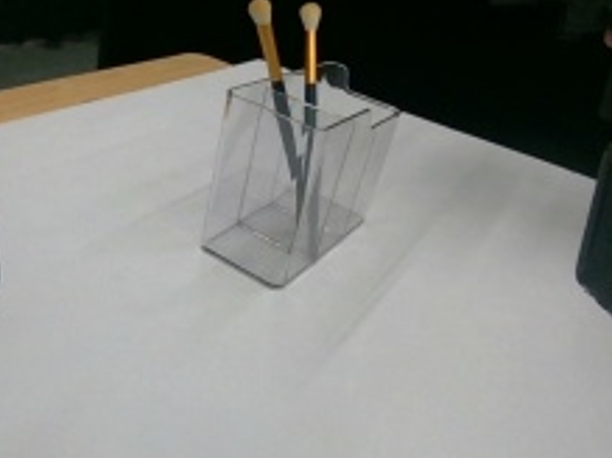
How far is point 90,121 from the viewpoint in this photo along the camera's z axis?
49.1 cm

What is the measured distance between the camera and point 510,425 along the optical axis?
0.307 meters

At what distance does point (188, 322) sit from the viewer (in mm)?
311

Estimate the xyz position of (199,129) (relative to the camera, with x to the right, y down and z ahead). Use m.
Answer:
(-0.095, -0.088, 0.530)

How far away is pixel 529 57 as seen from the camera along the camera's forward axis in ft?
3.096

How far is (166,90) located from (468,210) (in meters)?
0.311

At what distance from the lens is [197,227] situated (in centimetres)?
39.1

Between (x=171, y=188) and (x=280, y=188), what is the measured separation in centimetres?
12.7

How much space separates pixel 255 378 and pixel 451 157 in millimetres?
386

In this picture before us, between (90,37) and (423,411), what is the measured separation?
2.853 meters

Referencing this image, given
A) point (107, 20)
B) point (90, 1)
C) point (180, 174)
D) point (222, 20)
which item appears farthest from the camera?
point (90, 1)

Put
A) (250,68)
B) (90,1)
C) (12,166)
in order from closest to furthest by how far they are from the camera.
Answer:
(12,166), (250,68), (90,1)

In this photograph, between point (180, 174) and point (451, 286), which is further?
point (180, 174)

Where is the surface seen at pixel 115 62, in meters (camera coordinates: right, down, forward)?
(-0.519, -0.453, 1.585)

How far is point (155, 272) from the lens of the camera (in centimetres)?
34.0

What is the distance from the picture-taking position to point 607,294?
0.280 ft

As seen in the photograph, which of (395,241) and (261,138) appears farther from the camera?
(395,241)

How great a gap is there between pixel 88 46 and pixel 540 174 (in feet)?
8.446

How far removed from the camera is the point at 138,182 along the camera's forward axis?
1.383 feet

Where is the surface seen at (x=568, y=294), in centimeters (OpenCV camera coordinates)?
(17.4, 4.3, 42.8)

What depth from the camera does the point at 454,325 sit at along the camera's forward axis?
1.205 ft

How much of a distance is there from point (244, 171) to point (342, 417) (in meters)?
0.137

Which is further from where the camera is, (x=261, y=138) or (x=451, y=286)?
(x=451, y=286)
